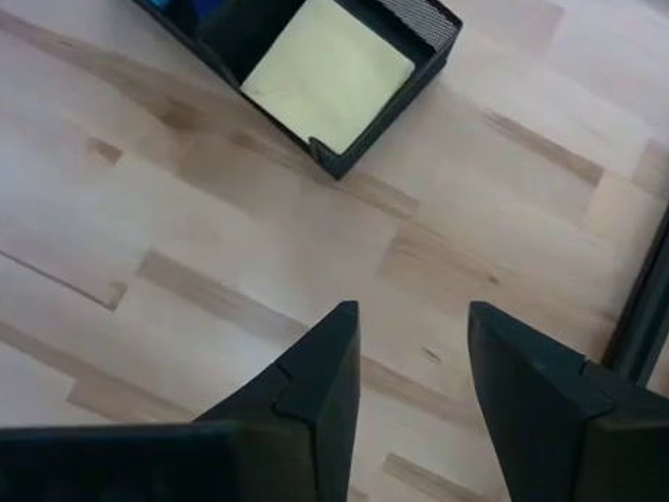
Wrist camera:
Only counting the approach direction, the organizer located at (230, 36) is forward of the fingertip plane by twenty centimetres.
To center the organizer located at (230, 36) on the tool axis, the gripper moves ten centimetres to the left and seven centimetres up.
